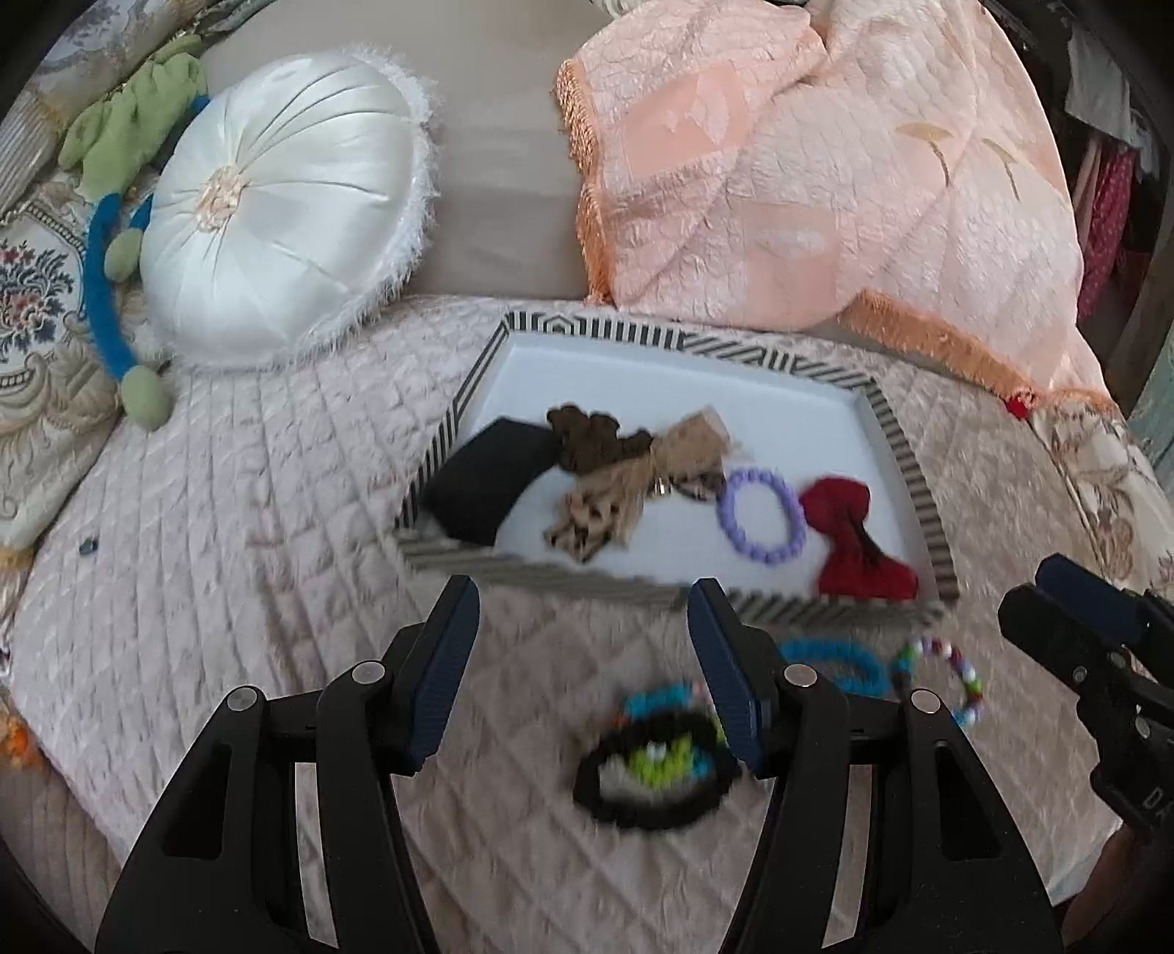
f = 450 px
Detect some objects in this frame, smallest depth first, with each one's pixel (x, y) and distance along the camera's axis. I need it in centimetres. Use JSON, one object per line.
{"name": "colorful bead bracelet", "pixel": [660, 766], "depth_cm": 16.6}
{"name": "black hair tie", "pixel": [664, 727], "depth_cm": 17.2}
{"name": "blue bracelet", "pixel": [872, 679], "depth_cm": 19.3}
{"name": "black fabric pouch", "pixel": [472, 494], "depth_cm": 23.0}
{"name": "brown scrunchie", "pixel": [605, 505], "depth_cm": 24.1}
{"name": "purple bead bracelet", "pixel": [787, 552], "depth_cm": 25.1}
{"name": "red bow", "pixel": [836, 508], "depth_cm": 26.1}
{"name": "brown scrunchie", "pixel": [591, 443], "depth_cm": 27.9}
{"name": "striped white tray", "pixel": [798, 417], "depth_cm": 34.2}

